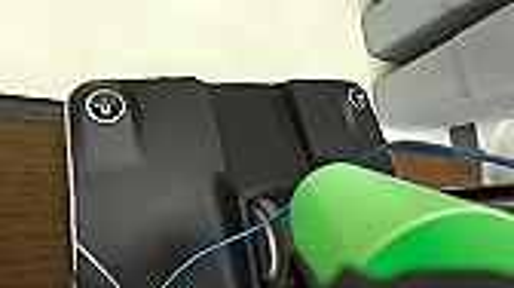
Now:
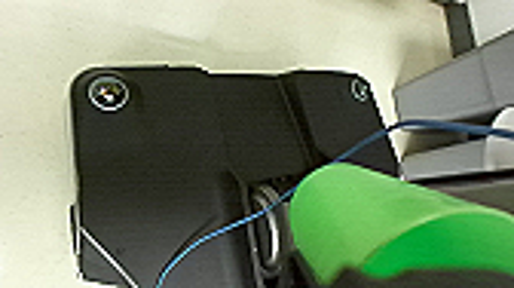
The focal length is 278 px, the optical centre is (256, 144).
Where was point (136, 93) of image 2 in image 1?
[132, 105]
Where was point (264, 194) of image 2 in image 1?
[262, 207]
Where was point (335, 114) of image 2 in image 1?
[332, 123]
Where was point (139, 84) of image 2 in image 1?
[136, 96]
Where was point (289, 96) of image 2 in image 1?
[286, 105]
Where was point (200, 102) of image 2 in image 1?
[197, 113]
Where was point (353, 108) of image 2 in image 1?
[350, 117]
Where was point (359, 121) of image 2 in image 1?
[356, 129]
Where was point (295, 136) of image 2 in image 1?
[292, 145]
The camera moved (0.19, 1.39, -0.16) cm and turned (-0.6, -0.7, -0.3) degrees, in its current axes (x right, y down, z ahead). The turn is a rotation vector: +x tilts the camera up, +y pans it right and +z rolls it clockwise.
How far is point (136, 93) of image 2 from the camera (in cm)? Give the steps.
Same point in image 1: (132, 105)
Lens distortion: small
Corrected for the turn = (132, 105) rotated by (0.6, 0.7, 0.3) degrees = (136, 102)
Parallax in y = 102 - 93 = 9 px, too small to triangulate
Depth ≈ 44.2 cm
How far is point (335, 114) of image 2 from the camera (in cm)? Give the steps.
Same point in image 1: (332, 123)
Lens distortion: small
Corrected for the turn = (332, 123) rotated by (0.6, 0.7, 0.3) degrees = (336, 120)
Parallax in y = 120 - 114 = 6 px, too small to triangulate
Depth ≈ 61.0 cm
